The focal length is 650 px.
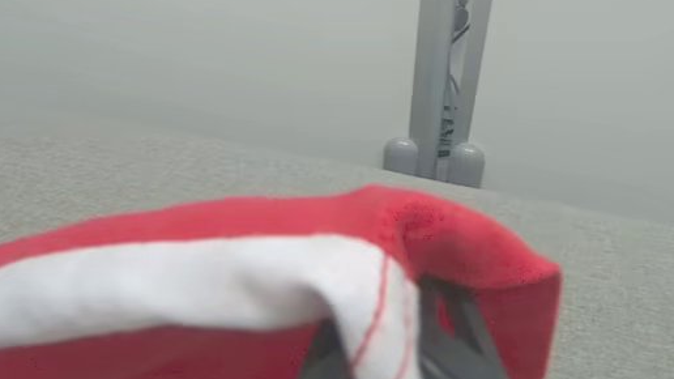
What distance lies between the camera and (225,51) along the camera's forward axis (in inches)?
28.69

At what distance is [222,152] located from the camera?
17.51 inches

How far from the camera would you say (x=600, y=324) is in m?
0.306

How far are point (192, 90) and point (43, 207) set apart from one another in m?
0.419

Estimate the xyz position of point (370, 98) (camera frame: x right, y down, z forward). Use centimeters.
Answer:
(3.6, -10.0, 70.8)

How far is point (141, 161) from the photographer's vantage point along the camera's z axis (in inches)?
16.61

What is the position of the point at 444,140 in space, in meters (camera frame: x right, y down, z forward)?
(0.121, -0.056, 0.727)

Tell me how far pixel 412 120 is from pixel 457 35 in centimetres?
10.7

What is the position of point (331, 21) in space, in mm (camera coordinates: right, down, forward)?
(-7, -174, 674)

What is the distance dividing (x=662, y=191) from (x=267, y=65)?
1.487 ft

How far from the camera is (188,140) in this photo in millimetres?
459

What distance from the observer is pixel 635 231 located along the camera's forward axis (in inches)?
15.17

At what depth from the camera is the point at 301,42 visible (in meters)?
0.696

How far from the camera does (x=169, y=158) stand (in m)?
0.428

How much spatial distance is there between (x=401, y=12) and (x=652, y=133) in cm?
28.6

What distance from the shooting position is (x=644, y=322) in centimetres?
31.0
